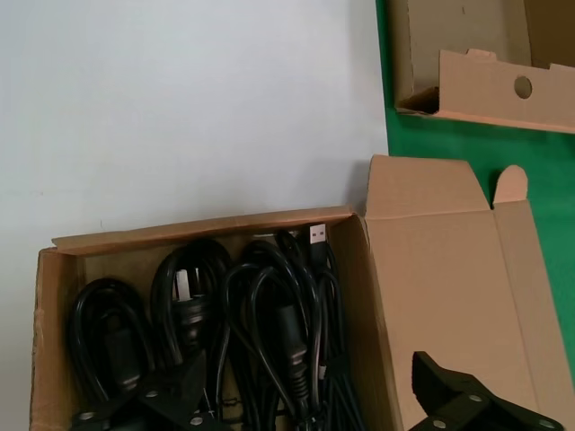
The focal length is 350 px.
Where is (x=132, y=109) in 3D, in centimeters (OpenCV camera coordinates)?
(-11.3, -7.9, 25.2)

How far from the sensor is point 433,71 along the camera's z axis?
33.8 cm

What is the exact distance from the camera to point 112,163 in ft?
0.800

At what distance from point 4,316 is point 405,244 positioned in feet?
0.872

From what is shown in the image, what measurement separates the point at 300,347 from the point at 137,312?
0.339 feet

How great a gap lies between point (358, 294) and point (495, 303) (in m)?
0.152

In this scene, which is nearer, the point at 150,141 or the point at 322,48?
the point at 150,141

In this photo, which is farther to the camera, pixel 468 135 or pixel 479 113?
pixel 468 135

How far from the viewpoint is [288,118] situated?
0.285 metres

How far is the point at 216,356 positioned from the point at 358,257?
0.361ft

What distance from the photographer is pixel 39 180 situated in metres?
0.230

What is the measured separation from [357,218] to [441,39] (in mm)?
236

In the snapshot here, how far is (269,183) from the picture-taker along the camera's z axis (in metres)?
0.273

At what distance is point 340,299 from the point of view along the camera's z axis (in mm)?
236

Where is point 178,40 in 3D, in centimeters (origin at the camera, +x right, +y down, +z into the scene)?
(-8.5, -13.6, 26.8)

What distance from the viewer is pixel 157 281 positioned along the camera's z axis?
212mm

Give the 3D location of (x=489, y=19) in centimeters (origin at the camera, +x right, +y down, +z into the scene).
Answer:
(21.2, -21.1, 36.9)

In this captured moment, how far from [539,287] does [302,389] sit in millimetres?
269

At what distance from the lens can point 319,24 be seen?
0.305 metres

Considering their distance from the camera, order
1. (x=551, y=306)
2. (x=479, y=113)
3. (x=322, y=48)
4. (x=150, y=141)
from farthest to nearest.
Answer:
(x=551, y=306), (x=322, y=48), (x=479, y=113), (x=150, y=141)

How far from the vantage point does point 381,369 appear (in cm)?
22.4

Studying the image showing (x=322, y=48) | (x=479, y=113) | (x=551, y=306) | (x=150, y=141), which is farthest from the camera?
(x=551, y=306)

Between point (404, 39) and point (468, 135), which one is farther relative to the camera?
point (468, 135)
